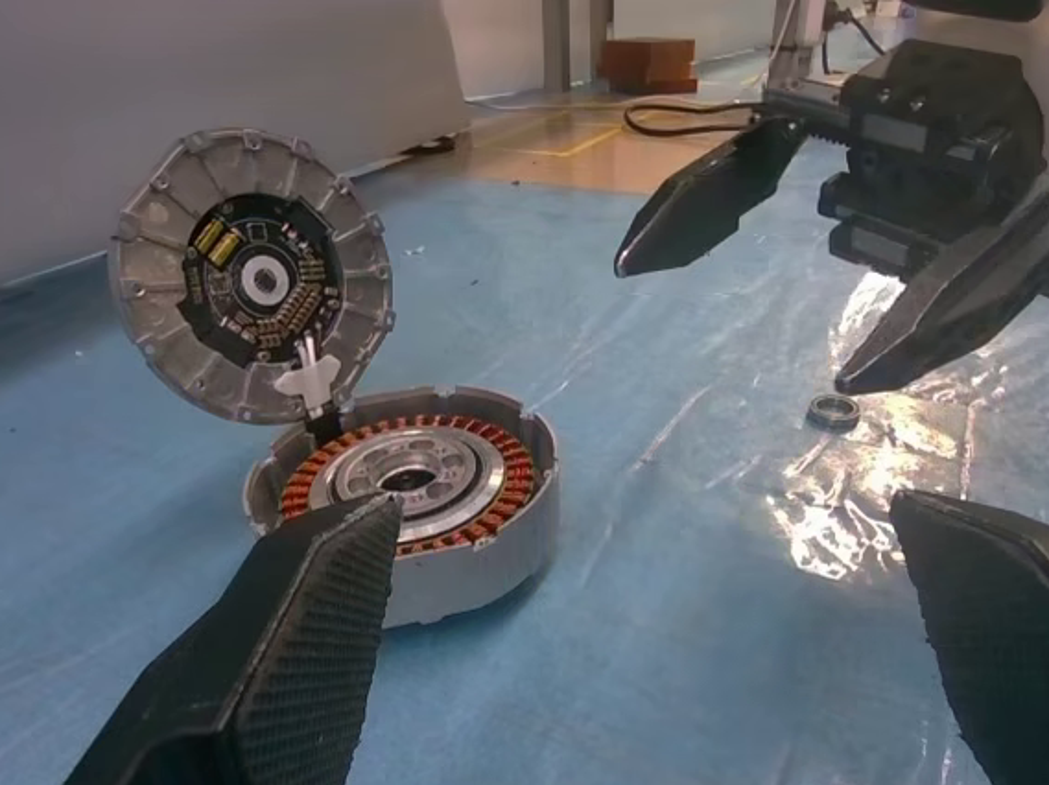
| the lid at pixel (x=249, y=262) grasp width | 8.6 cm |
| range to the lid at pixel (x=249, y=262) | 23.0 cm |
